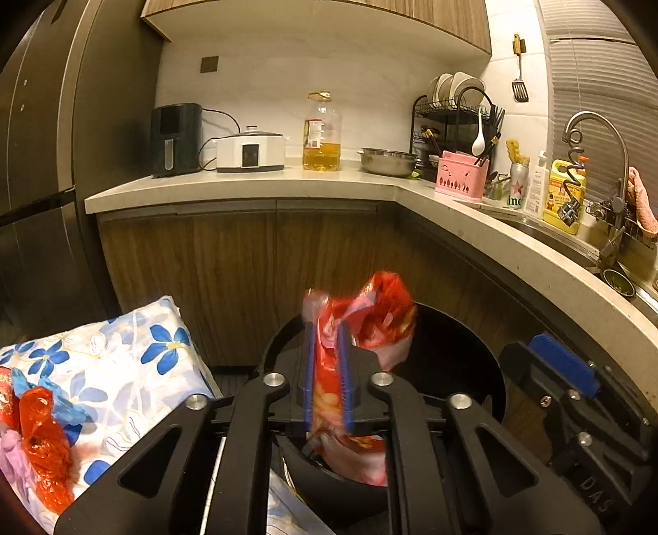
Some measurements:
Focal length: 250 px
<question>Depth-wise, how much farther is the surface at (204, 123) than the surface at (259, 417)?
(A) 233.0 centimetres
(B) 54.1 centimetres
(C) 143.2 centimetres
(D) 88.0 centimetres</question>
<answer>D</answer>
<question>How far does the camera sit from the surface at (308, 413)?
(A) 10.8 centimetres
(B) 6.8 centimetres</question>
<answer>B</answer>
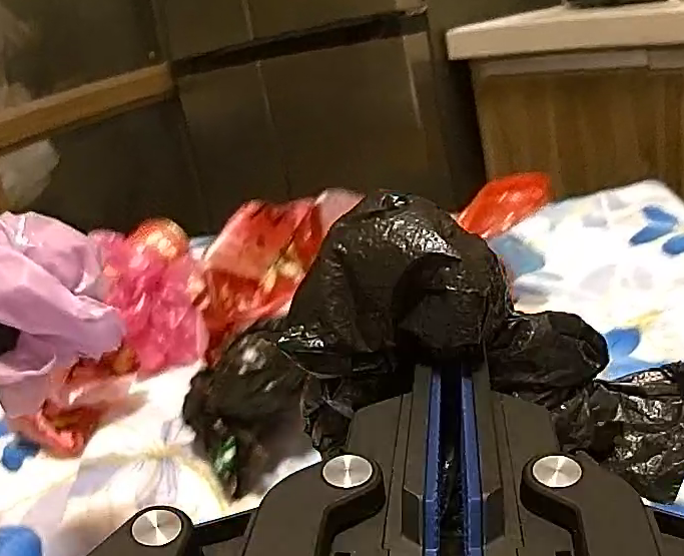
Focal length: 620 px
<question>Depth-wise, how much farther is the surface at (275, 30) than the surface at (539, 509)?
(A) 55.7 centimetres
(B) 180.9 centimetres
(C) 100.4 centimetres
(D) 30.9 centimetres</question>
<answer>C</answer>
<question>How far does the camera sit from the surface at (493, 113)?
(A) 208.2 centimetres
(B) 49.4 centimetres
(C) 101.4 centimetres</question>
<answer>C</answer>
